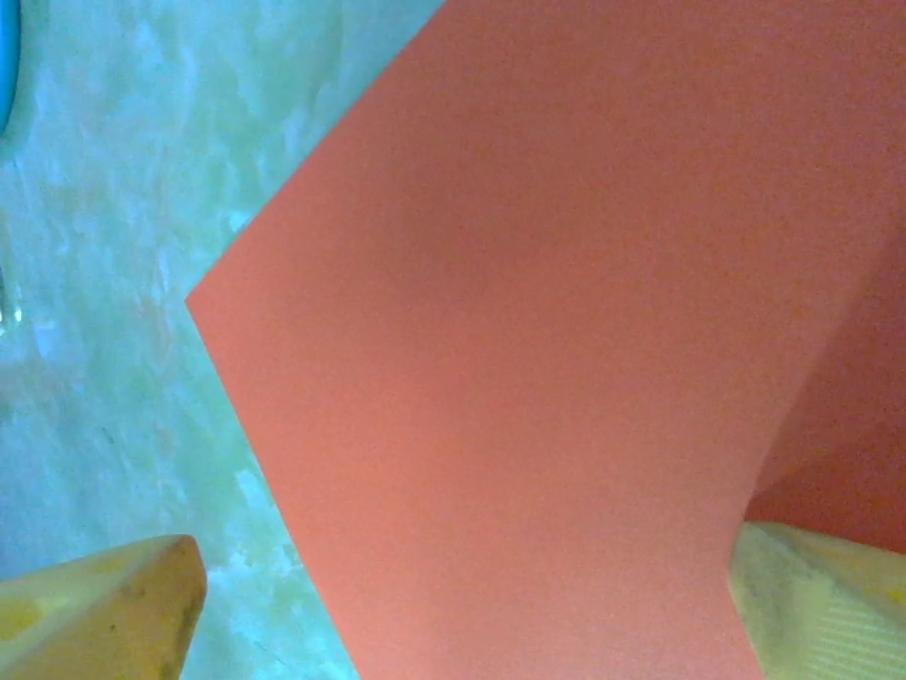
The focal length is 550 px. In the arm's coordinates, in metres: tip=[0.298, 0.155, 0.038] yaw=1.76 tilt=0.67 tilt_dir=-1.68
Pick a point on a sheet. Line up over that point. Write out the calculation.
Sheet: at (538, 354)
Spot straight below the gripper: (545, 489)
Offset right in the image ≈ -0.002 m
Offset up in the image ≈ 0.029 m
Image right, in the arm's axes = (cos(yaw), sin(yaw)) = (cos(1.76), sin(1.76)) = (-0.188, 0.982)
Image up, in the arm's axes = (-sin(yaw), cos(yaw)) = (-0.982, -0.188)
Move = offset right × image right + offset up × image up = -0.002 × (-0.188, 0.982) + 0.029 × (-0.982, -0.188) = (-0.028, -0.007) m
Goal = tip + move = (0.298, 0.155) + (-0.028, -0.007) = (0.270, 0.148) m
Distance to move = √((-0.028)² + (-0.007)²) = 0.029 m
Already lined up (within 0.02 m)? 0.029 ≥ 0.02, so no
